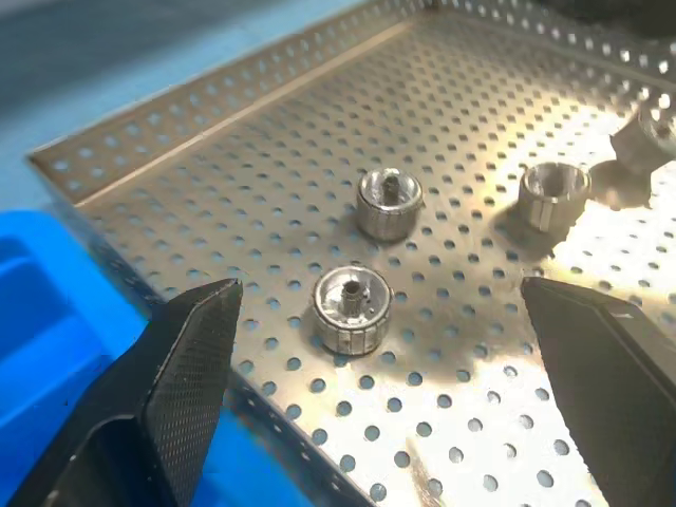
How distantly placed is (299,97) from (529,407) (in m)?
0.265

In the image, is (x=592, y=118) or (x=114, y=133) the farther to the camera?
(x=592, y=118)

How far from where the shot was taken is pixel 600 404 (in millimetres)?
72

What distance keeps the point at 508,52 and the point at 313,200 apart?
251mm

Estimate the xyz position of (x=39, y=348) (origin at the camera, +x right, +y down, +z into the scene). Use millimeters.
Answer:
(-125, 38, 172)

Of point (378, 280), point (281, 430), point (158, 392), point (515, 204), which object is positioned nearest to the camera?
point (158, 392)

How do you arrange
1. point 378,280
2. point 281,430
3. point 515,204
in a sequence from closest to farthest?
point 281,430, point 378,280, point 515,204

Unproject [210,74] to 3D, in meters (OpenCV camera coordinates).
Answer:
(-0.090, -0.129, 0.289)

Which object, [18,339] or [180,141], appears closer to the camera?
[18,339]

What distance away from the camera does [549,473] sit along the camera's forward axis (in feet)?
0.509

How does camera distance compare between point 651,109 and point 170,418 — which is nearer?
point 170,418

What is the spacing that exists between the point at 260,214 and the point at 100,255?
8.6cm

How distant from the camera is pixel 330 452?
16.1 cm

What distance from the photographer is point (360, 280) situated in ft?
0.609

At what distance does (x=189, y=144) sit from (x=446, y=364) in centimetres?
22.1

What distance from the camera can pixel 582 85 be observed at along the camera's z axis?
12.99 inches

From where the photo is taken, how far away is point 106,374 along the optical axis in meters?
0.064

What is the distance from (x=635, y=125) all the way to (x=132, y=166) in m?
0.314

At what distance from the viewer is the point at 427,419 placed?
0.169 meters

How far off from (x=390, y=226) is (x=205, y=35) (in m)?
0.300

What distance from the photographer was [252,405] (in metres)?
0.162

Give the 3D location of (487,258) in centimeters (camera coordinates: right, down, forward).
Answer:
(7.9, 0.0, 22.2)

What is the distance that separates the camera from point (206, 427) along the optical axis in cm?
7.8
